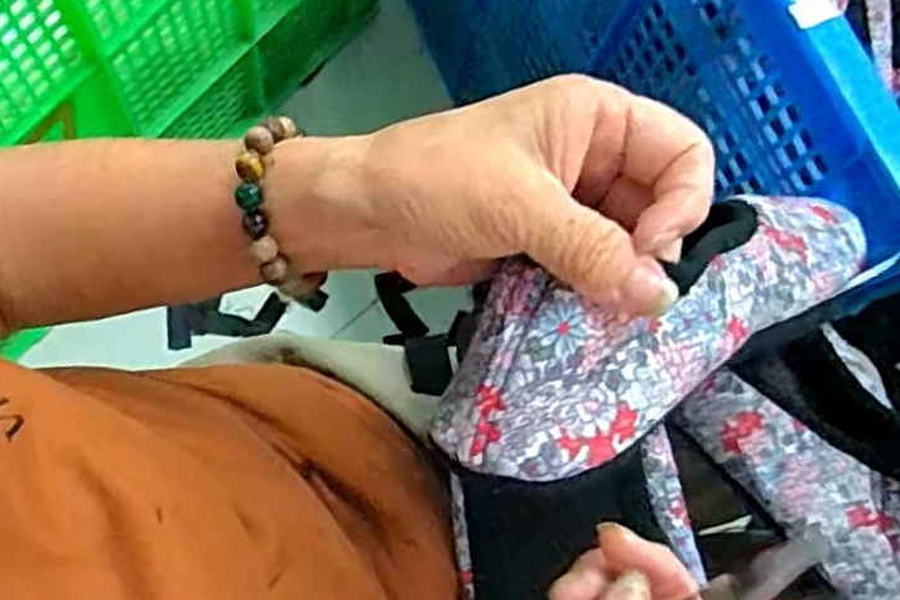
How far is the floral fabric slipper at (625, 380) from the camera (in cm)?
31.9
